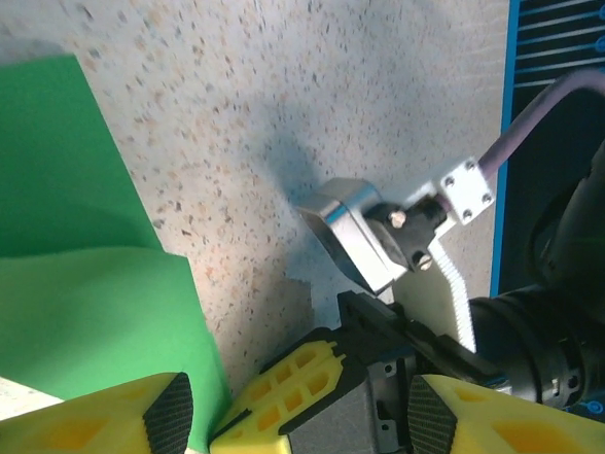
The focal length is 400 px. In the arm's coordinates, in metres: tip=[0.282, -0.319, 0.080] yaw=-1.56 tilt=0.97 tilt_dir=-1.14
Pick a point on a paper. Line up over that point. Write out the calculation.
Paper: at (69, 257)
Going straight down, the gripper lands at: (136, 331)
Error right in the image ~ -0.020 m
Error up in the image ~ 0.028 m
Image right, in the arm's axes = (cos(yaw), sin(yaw)) = (cos(-1.56), sin(-1.56)) = (0.011, -1.000)
Image up, in the arm's axes = (-sin(yaw), cos(yaw)) = (1.000, 0.011)
Move = error right * image right + error up * image up = -0.020 * (0.011, -1.000) + 0.028 * (1.000, 0.011) = (0.028, 0.020) m
Goal = tip + move = (0.282, -0.319) + (0.028, 0.020) = (0.310, -0.299) m
Length of the move = sqrt(0.028**2 + 0.020**2) = 0.034 m
Lined up before moving (within 0.02 m)? 0.034 >= 0.02, so no
